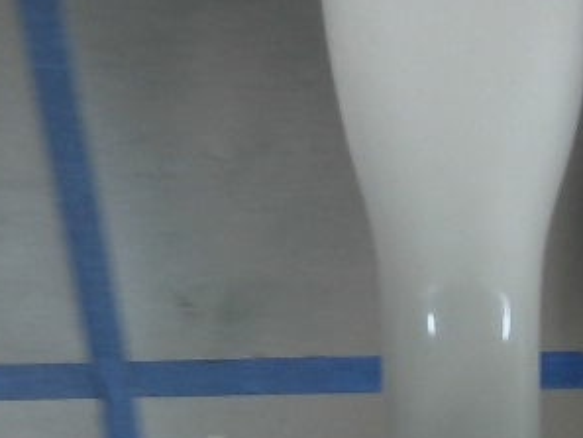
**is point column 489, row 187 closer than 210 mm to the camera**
yes

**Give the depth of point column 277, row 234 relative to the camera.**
213 mm

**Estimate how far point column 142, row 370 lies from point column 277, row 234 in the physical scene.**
50 mm

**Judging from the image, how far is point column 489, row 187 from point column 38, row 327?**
146 mm

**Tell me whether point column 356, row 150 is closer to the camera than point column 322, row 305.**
yes

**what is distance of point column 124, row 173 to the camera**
215 mm

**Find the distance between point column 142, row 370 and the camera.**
229 mm

